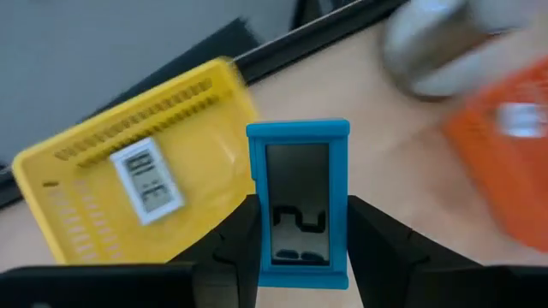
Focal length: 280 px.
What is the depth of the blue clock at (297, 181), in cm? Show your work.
True size ≈ 6.1 cm
Edge pixels: (297, 121), (297, 287)
Apparent size = 287 - 121 = 166 px
Depth = focal length × true size / apparent size = 280 × 6.1 / 166 = 10.3 cm
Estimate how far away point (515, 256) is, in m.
0.25
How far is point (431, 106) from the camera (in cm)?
26.7
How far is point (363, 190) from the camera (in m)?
0.25
